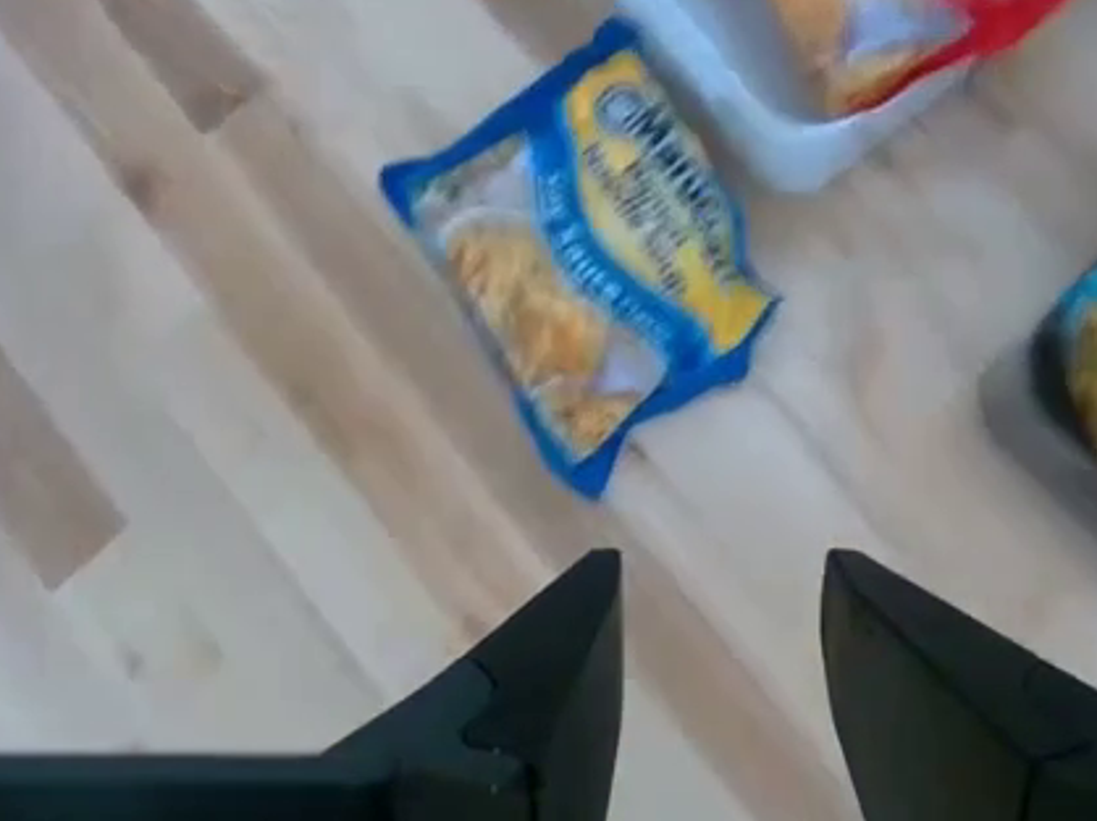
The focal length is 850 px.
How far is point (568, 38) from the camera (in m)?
0.37
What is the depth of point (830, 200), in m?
0.35
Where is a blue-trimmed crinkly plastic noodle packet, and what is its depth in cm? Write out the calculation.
Pixel: (568, 213)
Edge pixels: (505, 106), (684, 402)
Size in pixels = sqrt((684 - 505)**2 + (402 - 106)**2) = 346 px
True size ~ 13.9 cm
Depth = focal length * true size / size in pixels = 850 * 13.9 / 346 = 34.1 cm
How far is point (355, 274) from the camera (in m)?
0.37
